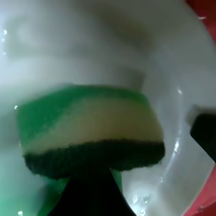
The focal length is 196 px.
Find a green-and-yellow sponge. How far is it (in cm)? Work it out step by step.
Position in the image: (89, 129)
Opposite edges: (83, 85), (96, 169)
Size in the image = √((96 − 83)² + (169 − 85)²) = 85 px
Physical size ≈ 3.3 cm
Depth = focal length × physical size / size in the image = 196 × 3.3 / 85 = 7.6 cm
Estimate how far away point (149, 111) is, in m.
0.089
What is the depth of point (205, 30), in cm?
8.7
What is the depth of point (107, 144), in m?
0.075
